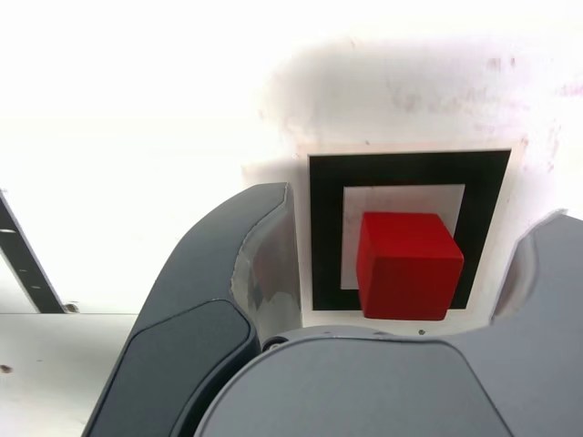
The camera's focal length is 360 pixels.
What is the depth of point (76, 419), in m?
0.314
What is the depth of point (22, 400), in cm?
30.2
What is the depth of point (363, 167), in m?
0.178
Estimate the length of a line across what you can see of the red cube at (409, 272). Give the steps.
True span ≈ 5.4 cm
Endpoints: (408, 320), (411, 213)
Apparent span = sqrt((411 - 408)^2 + (320 - 213)^2) = 107 px
